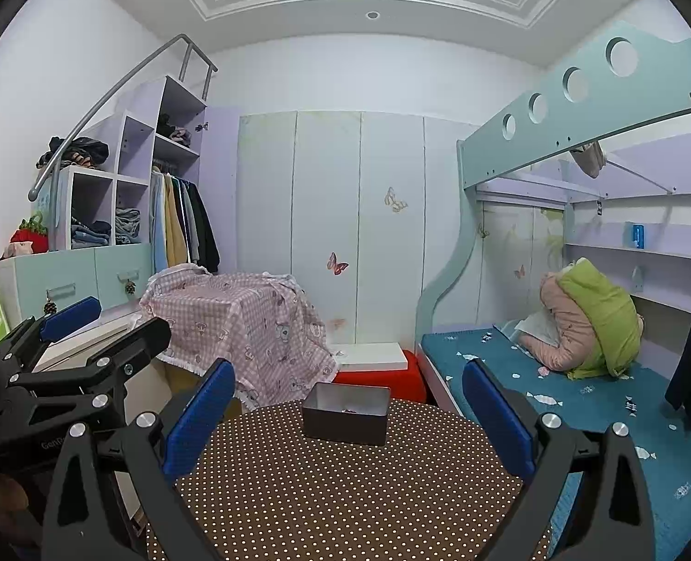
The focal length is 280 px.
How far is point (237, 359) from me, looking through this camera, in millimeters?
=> 932 millimeters
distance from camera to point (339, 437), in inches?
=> 16.9 inches
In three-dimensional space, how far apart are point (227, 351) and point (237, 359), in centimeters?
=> 4.7 centimeters
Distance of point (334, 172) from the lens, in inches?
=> 63.2 inches
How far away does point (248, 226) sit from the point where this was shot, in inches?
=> 64.8 inches
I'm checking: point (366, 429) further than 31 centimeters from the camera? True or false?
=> True
